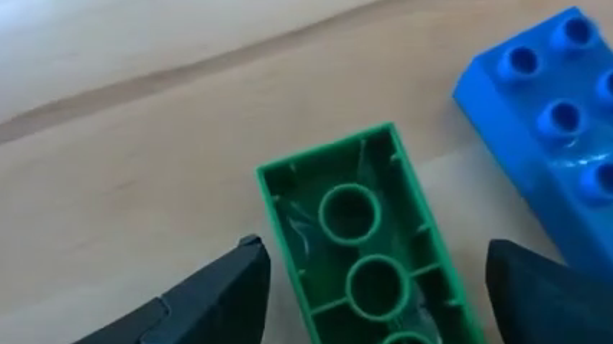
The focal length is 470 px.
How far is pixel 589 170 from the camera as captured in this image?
95 mm

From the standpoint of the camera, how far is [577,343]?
7.0 cm

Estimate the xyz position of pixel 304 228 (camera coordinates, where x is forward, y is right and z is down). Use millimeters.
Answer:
(107, 0, 13)

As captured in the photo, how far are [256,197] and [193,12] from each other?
5.8 centimetres

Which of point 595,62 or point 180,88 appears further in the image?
point 180,88

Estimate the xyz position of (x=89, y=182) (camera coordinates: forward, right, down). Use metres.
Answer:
(0.122, -0.055, 0.003)

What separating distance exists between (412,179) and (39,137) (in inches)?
3.81

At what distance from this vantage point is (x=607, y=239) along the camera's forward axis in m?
0.093

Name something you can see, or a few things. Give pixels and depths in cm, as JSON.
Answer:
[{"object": "blue block", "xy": [600, 151], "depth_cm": 9.8}, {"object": "green block", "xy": [383, 281], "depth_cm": 9.7}]

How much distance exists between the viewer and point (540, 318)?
8.1cm

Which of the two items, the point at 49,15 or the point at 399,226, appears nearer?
the point at 399,226

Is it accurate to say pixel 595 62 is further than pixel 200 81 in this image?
No

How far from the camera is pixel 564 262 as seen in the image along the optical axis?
0.110 m

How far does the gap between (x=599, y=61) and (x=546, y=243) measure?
4.6 cm

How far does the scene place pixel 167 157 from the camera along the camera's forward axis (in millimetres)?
123

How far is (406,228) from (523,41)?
0.053 m

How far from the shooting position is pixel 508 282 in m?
0.092

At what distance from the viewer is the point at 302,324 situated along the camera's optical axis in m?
0.110
